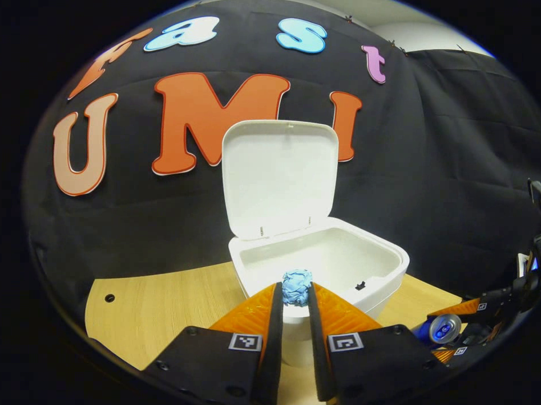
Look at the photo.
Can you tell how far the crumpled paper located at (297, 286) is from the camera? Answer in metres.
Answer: 0.136
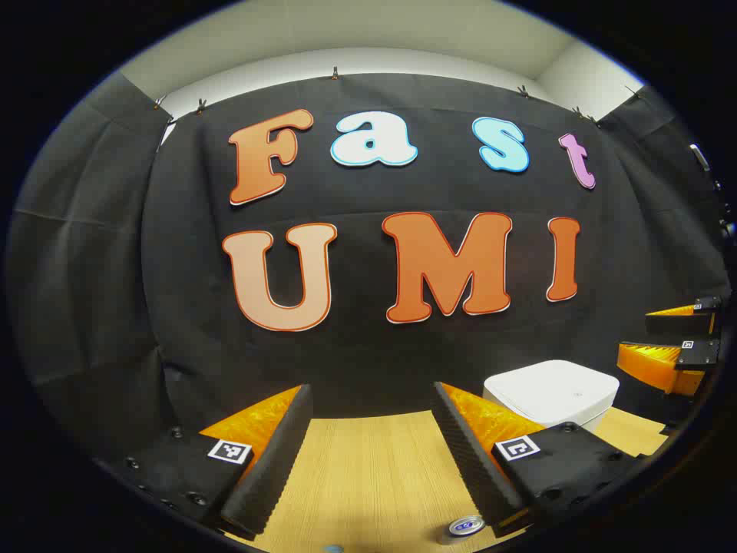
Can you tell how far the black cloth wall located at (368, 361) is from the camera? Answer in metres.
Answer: 0.606
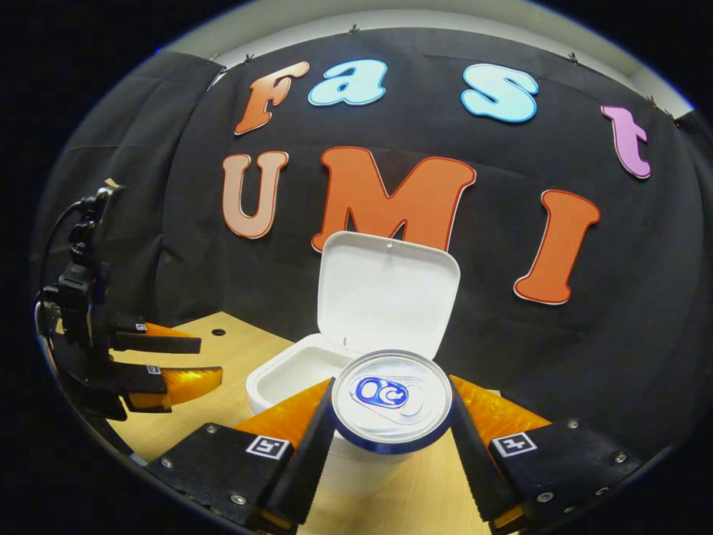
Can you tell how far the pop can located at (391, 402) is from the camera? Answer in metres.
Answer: 0.105
